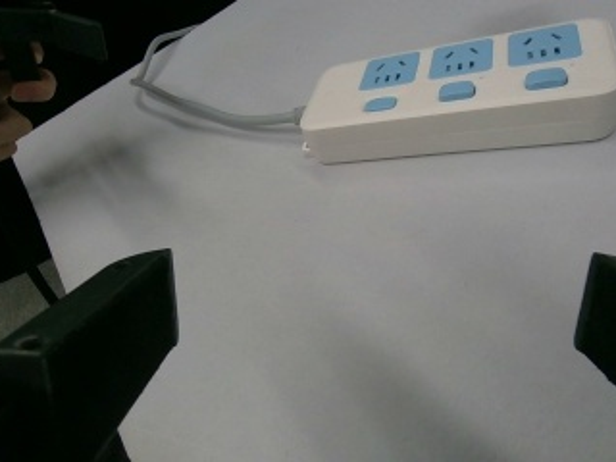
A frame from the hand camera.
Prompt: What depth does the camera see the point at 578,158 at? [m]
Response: 0.189 metres

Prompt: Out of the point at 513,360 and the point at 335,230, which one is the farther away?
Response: The point at 335,230

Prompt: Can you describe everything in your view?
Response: A white power strip with three blue socket panels and three blue switches lies on a pale tabletop, with its grey cord running off to the left. My dark gripper fingers show at the left and right edges. In the upper left corner, someone's fingers are visible beside a dark object.

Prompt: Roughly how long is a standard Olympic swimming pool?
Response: An Olympic swimming pool is 50 metres long.

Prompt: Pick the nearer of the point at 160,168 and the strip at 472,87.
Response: The strip at 472,87

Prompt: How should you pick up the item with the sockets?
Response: Grip its long sides, avoiding the switches.

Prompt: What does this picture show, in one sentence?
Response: It shows a white and blue power strip with a grey cord on a light-coloured table, seen between two dark gripper fingers.

